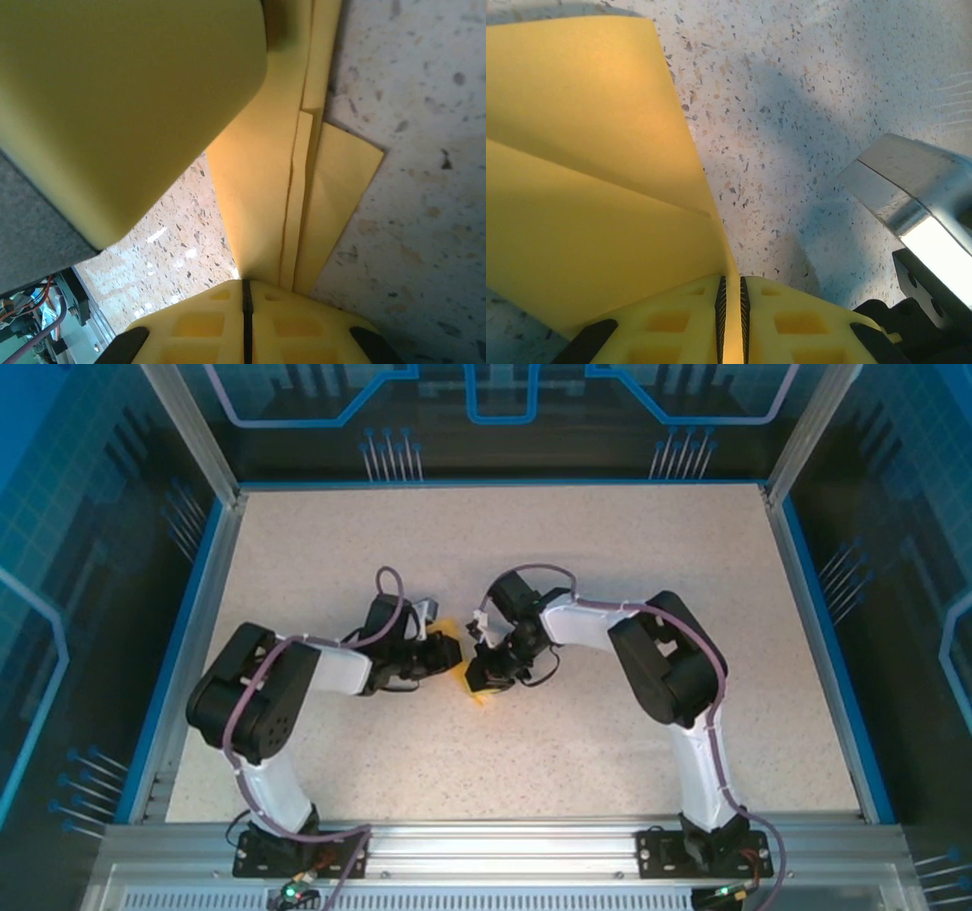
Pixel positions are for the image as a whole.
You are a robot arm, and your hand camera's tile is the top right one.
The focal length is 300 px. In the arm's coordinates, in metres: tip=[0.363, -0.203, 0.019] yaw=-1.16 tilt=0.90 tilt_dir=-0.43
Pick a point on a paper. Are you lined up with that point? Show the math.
Paper: pixel (585, 213)
Where the gripper would land if lowered straight down: (724, 287)
Gap right in the picture ≈ -0.044 m
Gap up in the picture ≈ 0.025 m
Picture right, in the arm's axes = (cos(yaw), sin(yaw)) = (cos(-1.16), sin(-1.16)) = (0.399, -0.917)
Picture up, in the arm's axes = (-sin(yaw), cos(yaw)) = (0.917, 0.399)
Move = gap right · picture right + gap up · picture up = -0.044 · (0.399, -0.917) + 0.025 · (0.917, 0.399) = (0.005, 0.050) m
Goal = tip + move = (0.363, -0.203) + (0.005, 0.050) = (0.368, -0.153) m
Length of the move = √(0.005² + 0.050²) = 0.050 m
Lined up (within 0.02 m)? 0.050 ≥ 0.02, so no
